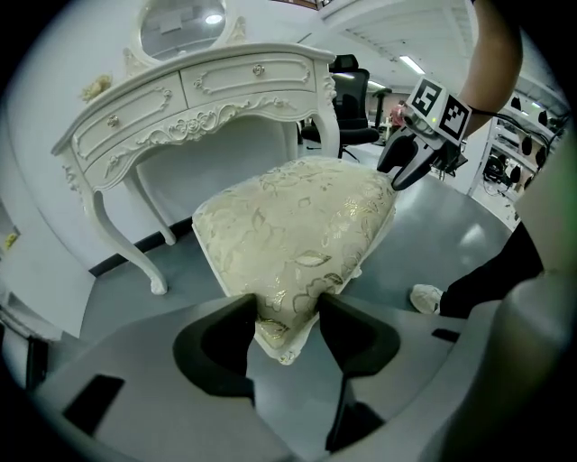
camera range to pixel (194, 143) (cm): 60.1
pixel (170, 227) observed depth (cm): 75.7
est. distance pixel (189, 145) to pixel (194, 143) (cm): 2.7
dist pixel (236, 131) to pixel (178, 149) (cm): 34.0
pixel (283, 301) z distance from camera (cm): 9.5
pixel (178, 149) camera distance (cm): 57.6
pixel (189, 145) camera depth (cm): 59.4
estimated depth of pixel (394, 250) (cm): 59.2
